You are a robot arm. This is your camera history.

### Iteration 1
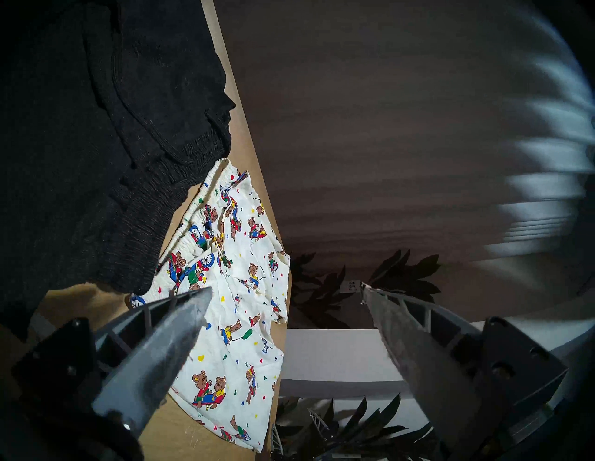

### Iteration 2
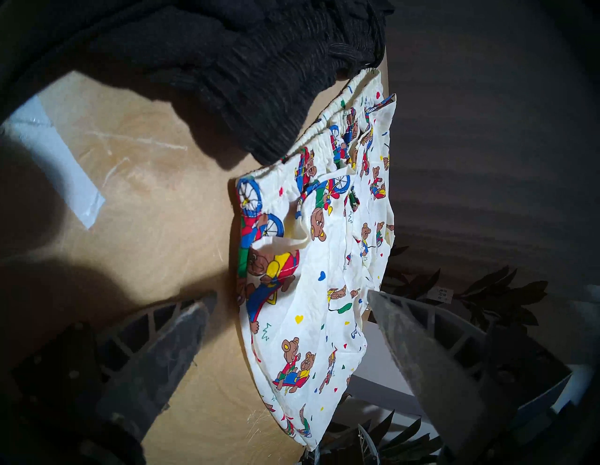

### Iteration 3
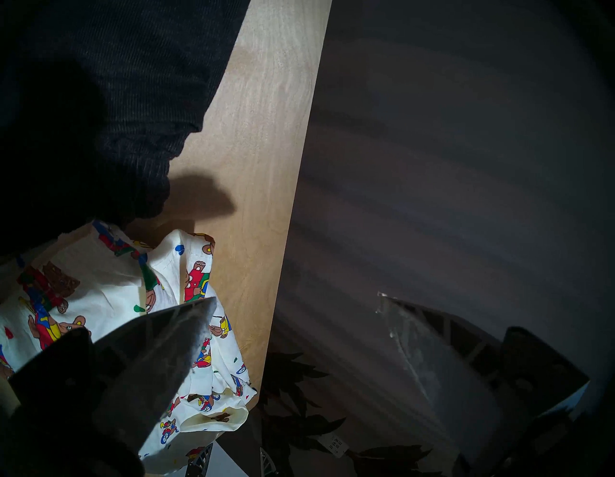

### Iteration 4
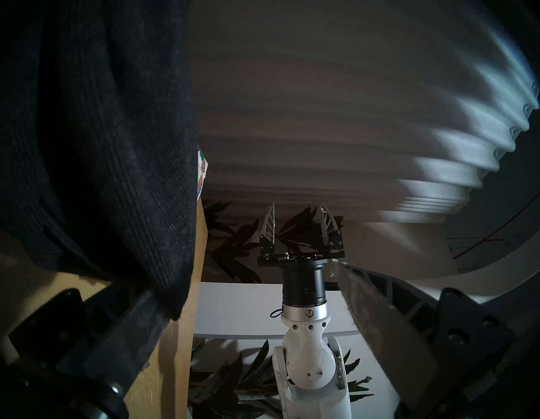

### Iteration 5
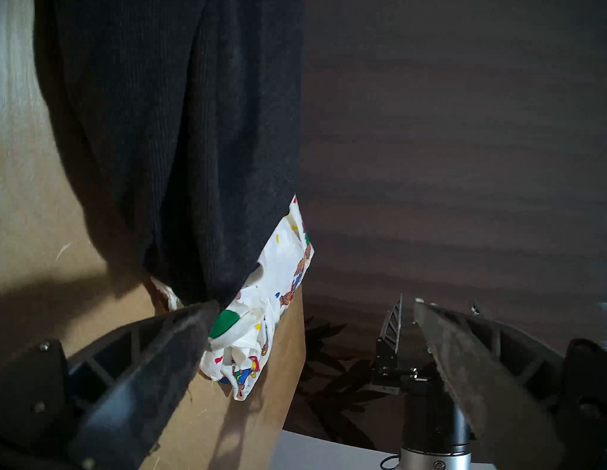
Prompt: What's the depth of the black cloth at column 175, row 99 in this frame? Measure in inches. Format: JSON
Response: {"estimate_in": 4.7}

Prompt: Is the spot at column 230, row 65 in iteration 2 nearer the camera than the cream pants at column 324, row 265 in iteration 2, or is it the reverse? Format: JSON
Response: {"estimate": "spot at column 230, row 65 in iteration 2"}

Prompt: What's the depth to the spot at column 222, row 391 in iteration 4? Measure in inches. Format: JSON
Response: {"estimate_in": 30.1}

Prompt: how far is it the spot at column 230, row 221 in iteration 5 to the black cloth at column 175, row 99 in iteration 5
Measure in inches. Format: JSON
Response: {"estimate_in": 2.4}

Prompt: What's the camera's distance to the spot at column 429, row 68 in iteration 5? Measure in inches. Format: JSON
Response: {"estimate_in": 30.2}

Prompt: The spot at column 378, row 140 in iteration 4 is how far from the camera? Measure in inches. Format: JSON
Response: {"estimate_in": 41.7}

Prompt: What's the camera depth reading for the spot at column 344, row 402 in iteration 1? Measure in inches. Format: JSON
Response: {"estimate_in": 45.7}

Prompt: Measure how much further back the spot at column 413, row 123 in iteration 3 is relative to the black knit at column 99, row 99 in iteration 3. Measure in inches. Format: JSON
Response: {"estimate_in": 21.0}

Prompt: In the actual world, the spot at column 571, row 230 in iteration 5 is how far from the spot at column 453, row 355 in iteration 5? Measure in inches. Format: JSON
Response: {"estimate_in": 47.7}

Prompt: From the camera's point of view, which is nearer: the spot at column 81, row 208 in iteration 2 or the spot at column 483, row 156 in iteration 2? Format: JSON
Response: {"estimate": "spot at column 81, row 208 in iteration 2"}

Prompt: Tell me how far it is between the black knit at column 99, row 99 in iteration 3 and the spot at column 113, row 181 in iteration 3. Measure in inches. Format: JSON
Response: {"estimate_in": 1.7}

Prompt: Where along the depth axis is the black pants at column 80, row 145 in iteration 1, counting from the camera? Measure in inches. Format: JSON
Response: {"estimate_in": 4.9}

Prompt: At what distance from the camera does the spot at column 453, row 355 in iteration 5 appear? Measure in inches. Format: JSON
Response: {"estimate_in": 3.3}

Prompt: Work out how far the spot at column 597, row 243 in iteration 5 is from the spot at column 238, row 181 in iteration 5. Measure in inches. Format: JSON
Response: {"estimate_in": 53.0}

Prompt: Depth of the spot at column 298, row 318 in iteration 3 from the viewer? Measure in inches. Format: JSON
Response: {"estimate_in": 47.4}

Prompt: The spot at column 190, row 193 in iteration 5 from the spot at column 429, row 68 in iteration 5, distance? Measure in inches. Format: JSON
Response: {"estimate_in": 35.1}

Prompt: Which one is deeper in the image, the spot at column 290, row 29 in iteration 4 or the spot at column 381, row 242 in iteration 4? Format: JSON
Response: {"estimate": "spot at column 381, row 242 in iteration 4"}

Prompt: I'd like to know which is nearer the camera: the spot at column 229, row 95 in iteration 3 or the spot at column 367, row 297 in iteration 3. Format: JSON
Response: {"estimate": "spot at column 229, row 95 in iteration 3"}

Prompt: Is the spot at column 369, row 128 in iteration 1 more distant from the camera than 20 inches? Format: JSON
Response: {"estimate": true}

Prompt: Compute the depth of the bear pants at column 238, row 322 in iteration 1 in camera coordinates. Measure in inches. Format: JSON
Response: {"estimate_in": 14.2}

